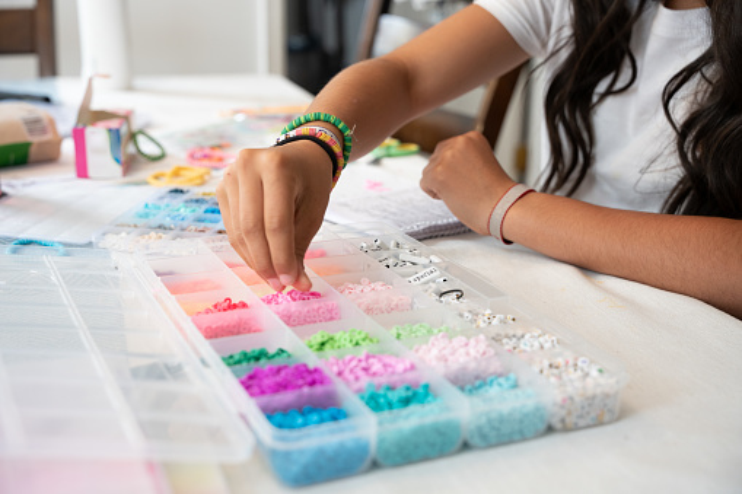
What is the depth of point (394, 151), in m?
1.284
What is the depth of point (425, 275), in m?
0.694
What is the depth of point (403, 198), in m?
0.974
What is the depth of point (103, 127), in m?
1.082
